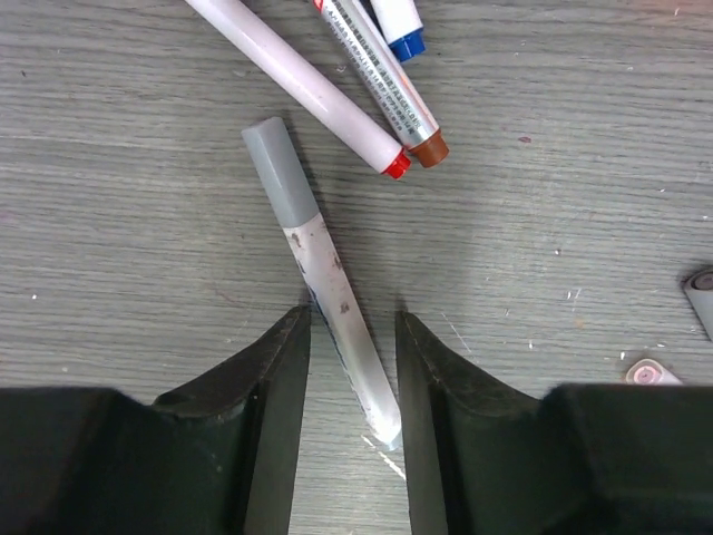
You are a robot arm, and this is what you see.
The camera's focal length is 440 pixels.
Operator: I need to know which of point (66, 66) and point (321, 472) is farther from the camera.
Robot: point (321, 472)
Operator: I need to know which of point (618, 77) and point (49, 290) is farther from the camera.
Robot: point (49, 290)
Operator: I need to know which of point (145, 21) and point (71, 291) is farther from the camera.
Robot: point (71, 291)
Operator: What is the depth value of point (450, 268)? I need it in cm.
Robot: 14.4 cm
